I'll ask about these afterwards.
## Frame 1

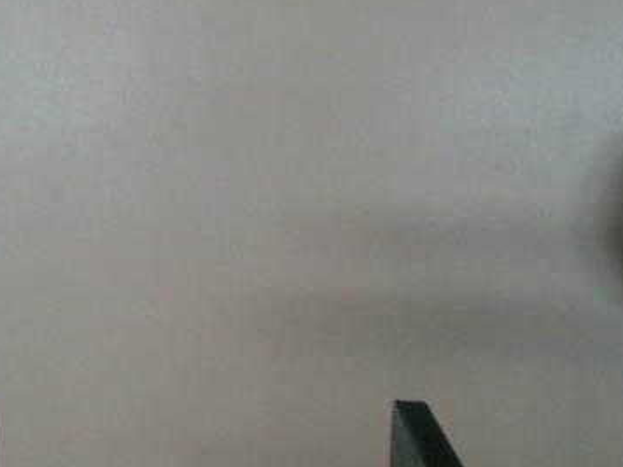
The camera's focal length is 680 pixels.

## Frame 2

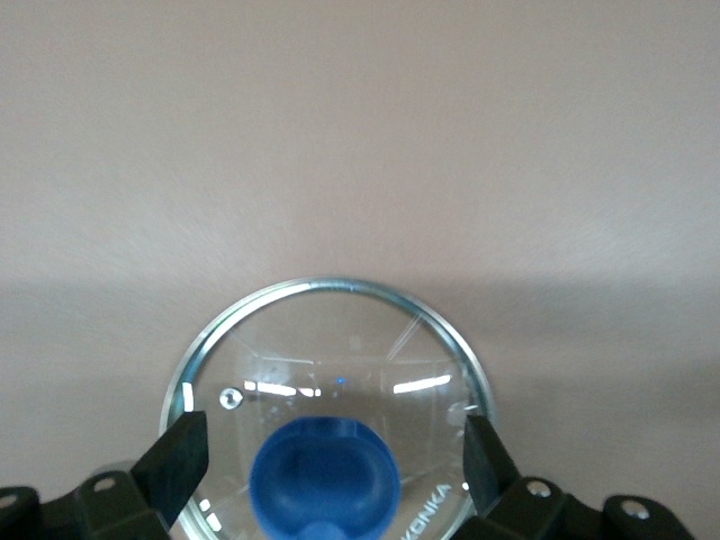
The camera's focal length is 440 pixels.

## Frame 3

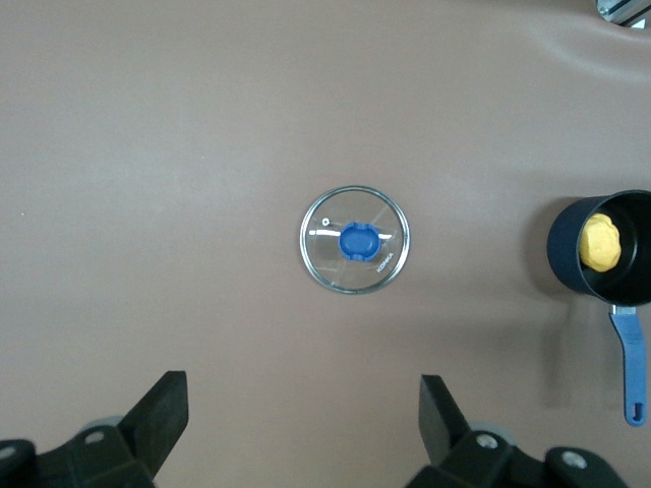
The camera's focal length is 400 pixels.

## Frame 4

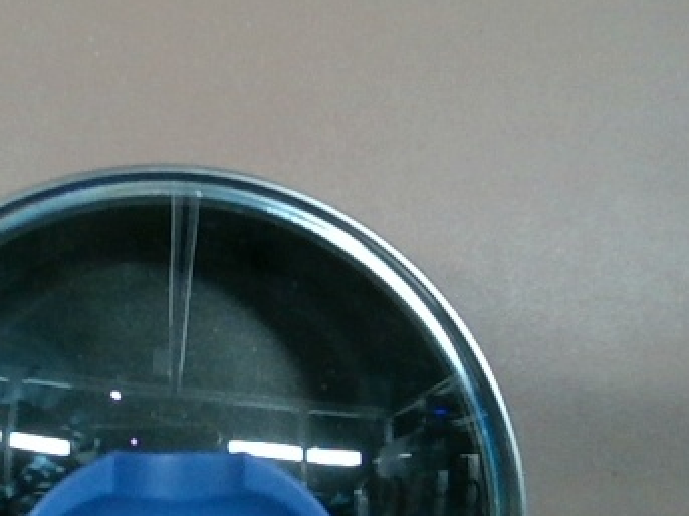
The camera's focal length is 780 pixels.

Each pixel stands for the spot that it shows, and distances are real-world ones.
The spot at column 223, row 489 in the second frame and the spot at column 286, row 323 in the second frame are 94 millimetres apart.
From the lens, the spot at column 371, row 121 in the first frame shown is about 578 millimetres away.
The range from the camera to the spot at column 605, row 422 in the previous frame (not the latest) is 663 millimetres.
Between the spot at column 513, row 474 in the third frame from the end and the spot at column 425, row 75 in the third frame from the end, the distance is 198 millimetres.
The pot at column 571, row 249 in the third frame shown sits 574 millimetres from the camera.
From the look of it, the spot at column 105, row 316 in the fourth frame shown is 219 millimetres from the camera.
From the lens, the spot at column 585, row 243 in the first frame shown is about 619 millimetres away.
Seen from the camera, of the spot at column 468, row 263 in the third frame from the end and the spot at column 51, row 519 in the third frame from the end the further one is the spot at column 468, row 263 in the third frame from the end.
